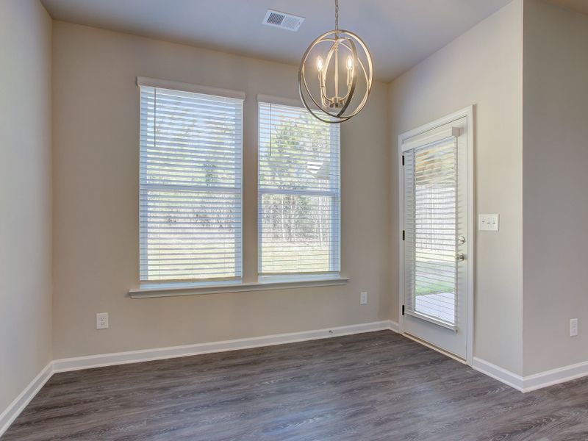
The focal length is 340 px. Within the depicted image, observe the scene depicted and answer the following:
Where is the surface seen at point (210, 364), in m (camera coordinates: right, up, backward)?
(-0.71, -1.22, -2.87)

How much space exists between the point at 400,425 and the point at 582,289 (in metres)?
1.87

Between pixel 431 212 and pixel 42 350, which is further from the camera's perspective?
pixel 431 212

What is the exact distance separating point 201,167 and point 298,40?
4.71 feet

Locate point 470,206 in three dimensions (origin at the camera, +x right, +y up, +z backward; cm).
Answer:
(146, 11, -276)

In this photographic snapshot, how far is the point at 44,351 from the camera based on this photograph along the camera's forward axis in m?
2.58

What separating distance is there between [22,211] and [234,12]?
207 centimetres

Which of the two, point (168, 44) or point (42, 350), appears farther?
point (168, 44)

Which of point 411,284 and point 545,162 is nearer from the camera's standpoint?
point 545,162

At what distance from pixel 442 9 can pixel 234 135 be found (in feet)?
6.55

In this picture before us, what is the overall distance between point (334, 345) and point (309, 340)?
0.28 metres

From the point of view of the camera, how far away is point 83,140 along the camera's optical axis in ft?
9.22

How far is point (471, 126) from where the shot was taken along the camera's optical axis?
2.76 m

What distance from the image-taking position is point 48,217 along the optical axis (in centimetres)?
266

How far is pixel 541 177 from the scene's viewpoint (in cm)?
242

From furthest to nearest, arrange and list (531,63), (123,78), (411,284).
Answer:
(411,284)
(123,78)
(531,63)

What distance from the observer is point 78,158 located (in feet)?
9.17

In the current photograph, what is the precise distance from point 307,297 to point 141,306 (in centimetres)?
156

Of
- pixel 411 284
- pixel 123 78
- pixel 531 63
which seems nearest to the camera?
pixel 531 63

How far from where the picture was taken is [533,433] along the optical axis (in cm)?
187

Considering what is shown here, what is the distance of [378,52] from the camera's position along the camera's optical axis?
3.21 m

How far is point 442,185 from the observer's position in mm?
3061

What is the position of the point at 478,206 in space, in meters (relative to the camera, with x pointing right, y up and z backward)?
(1.51, 0.12, -2.71)
